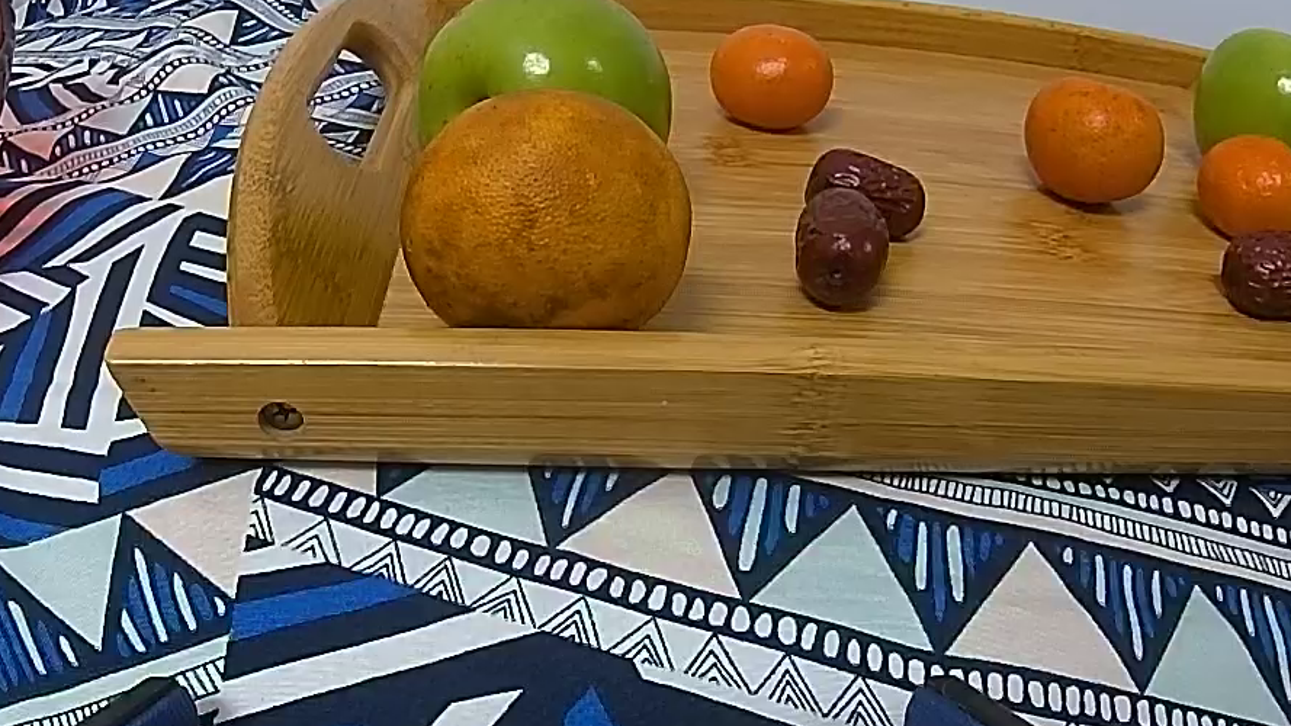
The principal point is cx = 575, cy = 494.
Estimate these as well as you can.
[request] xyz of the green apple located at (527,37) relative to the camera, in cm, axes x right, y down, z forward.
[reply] -0.6, -8.2, 21.4
